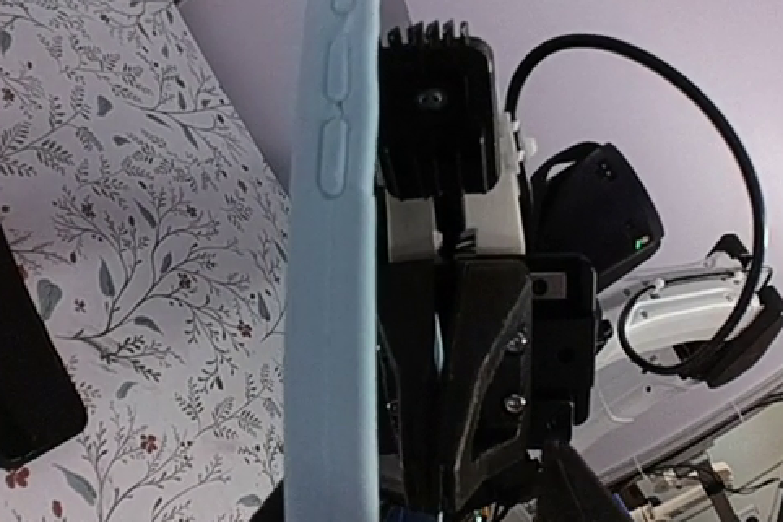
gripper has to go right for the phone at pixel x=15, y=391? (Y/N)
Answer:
N
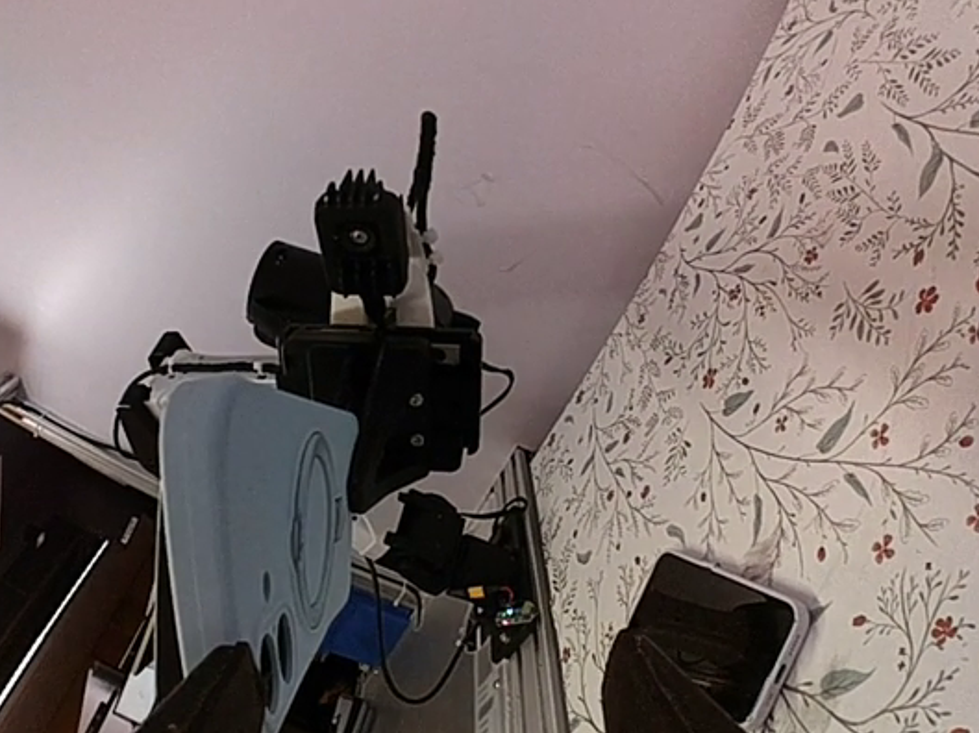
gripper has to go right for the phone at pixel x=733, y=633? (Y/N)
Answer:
Y
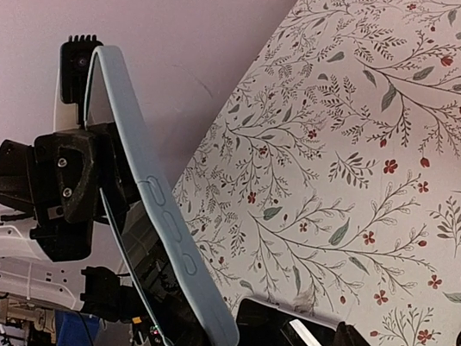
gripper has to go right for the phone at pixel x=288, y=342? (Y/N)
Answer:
Y
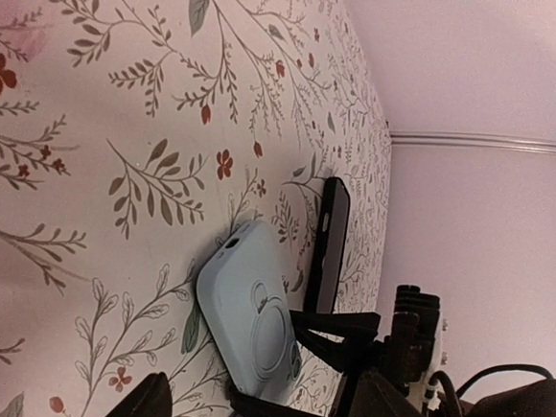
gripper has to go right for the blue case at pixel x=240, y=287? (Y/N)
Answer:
N
